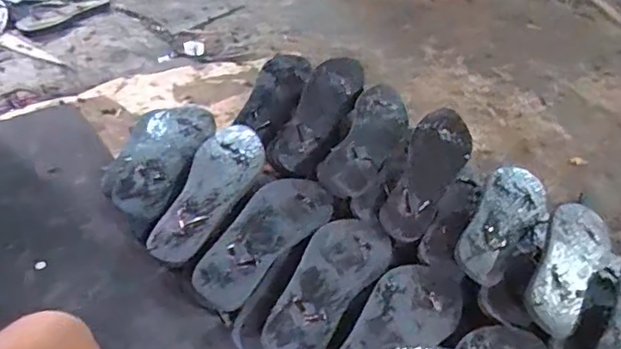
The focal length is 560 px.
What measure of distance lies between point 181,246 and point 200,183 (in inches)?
4.23

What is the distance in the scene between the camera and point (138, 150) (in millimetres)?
834

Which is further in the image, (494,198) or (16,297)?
(494,198)

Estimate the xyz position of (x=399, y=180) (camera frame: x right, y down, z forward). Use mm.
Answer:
(131, 9, 820)

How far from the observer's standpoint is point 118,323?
684mm

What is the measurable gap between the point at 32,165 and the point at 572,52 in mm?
1368

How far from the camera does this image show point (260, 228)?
29.03 inches

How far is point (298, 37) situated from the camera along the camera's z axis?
1.27 m

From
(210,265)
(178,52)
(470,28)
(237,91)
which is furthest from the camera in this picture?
(470,28)

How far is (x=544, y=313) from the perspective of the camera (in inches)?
25.15

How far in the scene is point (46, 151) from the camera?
89.8cm

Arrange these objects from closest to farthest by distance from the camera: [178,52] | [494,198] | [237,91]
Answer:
[494,198], [237,91], [178,52]

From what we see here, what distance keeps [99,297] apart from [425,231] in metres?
0.43

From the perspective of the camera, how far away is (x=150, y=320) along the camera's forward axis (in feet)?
2.26

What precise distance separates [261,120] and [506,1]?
107.4cm

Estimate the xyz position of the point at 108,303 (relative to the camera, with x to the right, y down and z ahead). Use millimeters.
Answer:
(-253, 162, 702)

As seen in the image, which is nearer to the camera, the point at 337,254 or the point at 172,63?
the point at 337,254

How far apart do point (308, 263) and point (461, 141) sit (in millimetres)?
311

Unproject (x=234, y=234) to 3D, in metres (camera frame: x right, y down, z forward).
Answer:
(-0.097, 0.077, 0.715)

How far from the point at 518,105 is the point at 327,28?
1.646ft

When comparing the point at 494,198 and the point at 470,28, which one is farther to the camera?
the point at 470,28

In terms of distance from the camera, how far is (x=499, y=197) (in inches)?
30.42

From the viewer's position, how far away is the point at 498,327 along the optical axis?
661 mm
